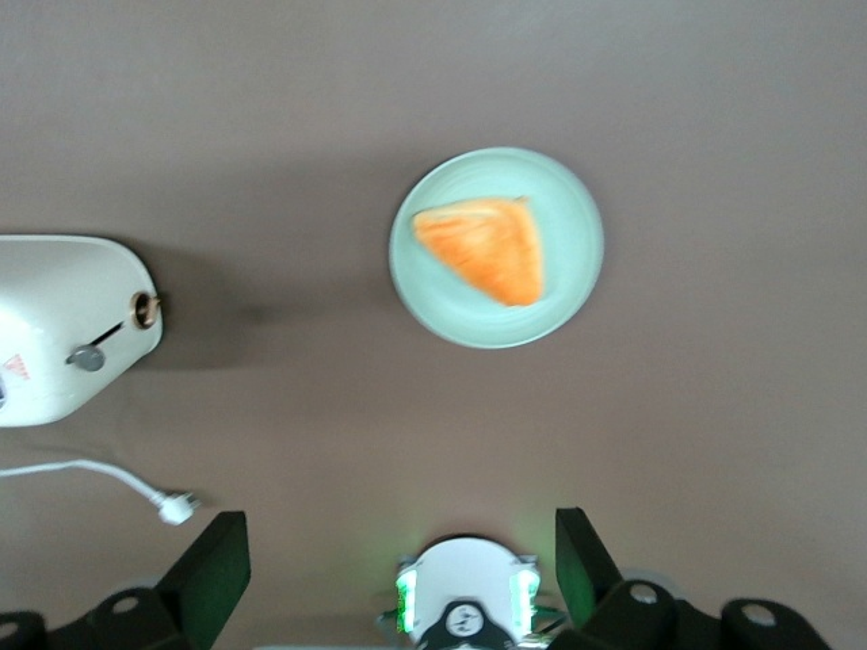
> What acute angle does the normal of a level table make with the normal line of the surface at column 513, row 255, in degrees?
24
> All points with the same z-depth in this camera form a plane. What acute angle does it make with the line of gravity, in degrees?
65
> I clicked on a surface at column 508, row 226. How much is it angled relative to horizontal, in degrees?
39
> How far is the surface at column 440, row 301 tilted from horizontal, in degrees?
9
